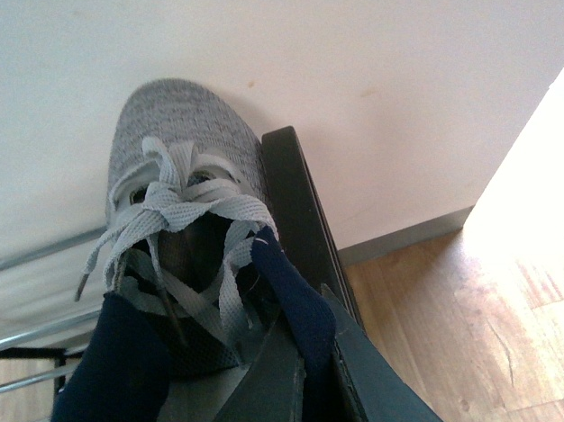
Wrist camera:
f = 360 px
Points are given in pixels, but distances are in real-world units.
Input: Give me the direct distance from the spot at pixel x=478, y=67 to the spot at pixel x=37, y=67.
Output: Roughly 298 mm.
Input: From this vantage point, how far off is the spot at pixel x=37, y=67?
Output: That's 184 mm.
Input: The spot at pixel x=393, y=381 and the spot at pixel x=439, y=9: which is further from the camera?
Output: The more distant is the spot at pixel x=439, y=9.
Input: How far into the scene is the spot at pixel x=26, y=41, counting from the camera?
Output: Looks like 172 mm.
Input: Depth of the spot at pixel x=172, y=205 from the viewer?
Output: About 105 mm from the camera.
